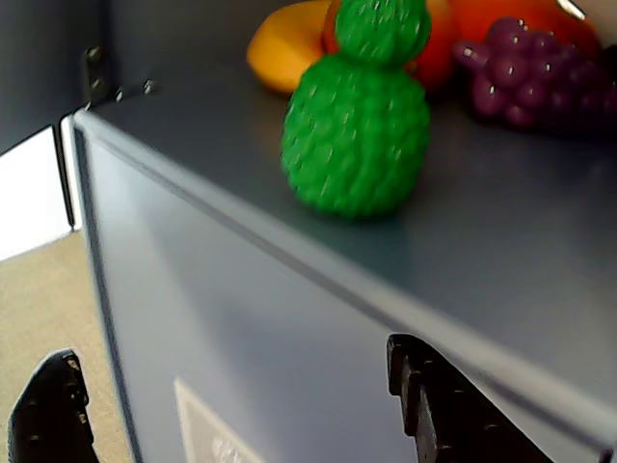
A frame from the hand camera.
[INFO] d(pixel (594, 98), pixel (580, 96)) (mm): 6
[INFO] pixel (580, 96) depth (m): 0.250
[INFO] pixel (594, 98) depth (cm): 25.1
